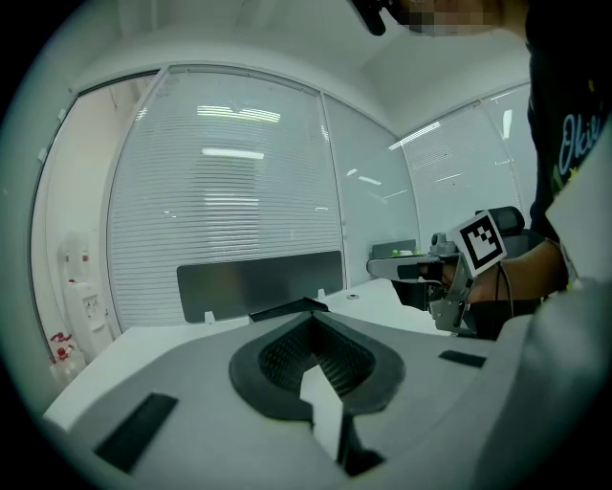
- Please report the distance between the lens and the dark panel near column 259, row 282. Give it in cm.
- Roughly 60.0 centimetres.
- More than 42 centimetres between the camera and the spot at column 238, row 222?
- yep
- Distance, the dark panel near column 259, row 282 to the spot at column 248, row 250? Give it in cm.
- 15.7 centimetres or so.
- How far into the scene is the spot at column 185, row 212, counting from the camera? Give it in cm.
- The spot at column 185, row 212 sits about 50.6 centimetres away.
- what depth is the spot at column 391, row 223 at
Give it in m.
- I'd estimate 1.183 metres.
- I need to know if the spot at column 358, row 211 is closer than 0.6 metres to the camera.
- nope
